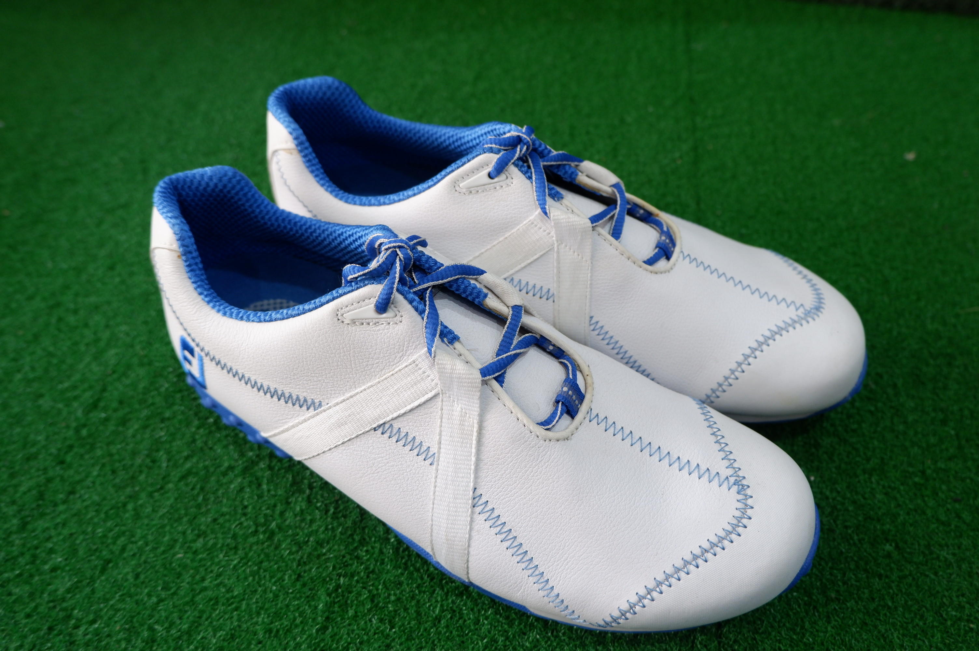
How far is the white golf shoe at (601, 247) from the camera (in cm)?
30.5
